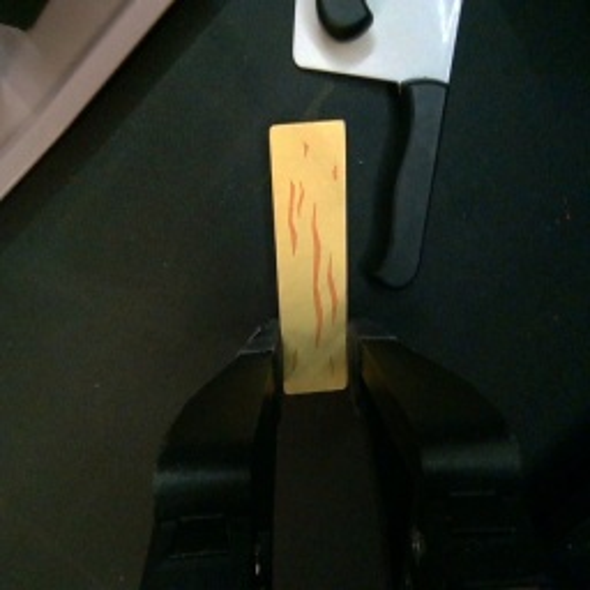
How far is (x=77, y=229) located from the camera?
0.461 ft

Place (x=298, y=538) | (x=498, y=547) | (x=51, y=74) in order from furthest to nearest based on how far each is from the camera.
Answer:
1. (x=298, y=538)
2. (x=51, y=74)
3. (x=498, y=547)

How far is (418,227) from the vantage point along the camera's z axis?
13.6cm

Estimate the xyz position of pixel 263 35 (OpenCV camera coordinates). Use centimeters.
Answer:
(-1.1, -7.0, 12.8)

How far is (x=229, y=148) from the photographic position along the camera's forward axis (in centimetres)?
13.6

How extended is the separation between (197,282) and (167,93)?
54 mm

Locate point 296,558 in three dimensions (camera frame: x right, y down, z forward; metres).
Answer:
(0.001, 0.097, 0.176)

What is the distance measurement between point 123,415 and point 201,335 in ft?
0.148

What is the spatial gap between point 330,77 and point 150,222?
79 millimetres

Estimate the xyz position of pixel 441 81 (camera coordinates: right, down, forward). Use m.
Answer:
(0.053, -0.058, 0.129)

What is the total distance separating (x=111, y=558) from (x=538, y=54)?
9.45 inches

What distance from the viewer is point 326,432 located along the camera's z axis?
160 millimetres

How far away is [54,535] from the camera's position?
0.166 meters

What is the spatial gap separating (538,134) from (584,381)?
85mm

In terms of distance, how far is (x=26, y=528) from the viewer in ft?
0.542

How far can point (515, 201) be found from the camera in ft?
0.464

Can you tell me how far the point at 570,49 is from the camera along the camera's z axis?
131 millimetres

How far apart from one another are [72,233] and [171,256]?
39 millimetres

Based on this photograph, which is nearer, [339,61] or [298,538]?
[339,61]

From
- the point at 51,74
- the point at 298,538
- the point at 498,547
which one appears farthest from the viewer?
the point at 298,538

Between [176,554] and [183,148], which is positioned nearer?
[176,554]

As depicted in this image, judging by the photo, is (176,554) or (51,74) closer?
(176,554)

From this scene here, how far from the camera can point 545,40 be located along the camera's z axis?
130 millimetres
